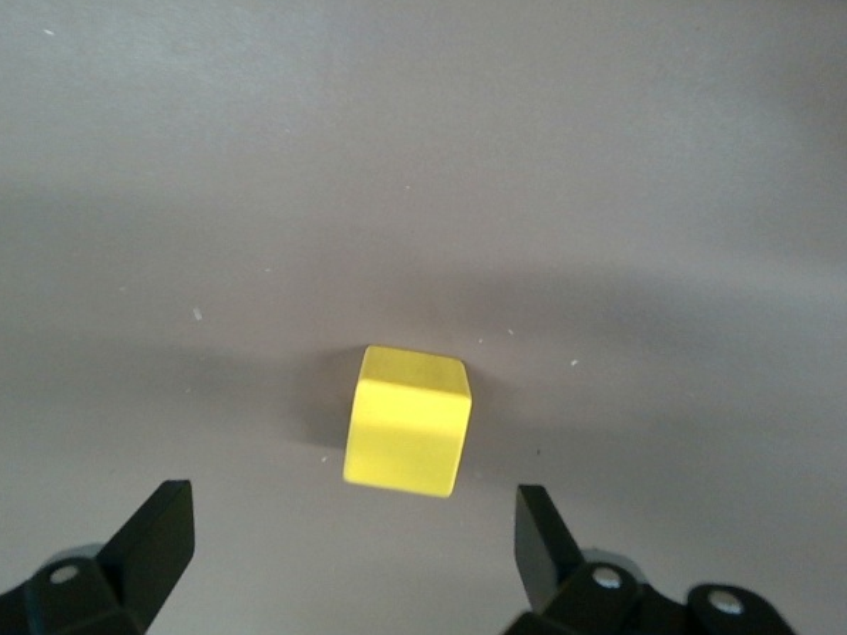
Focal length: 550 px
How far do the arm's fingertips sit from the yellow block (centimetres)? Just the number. 7.6
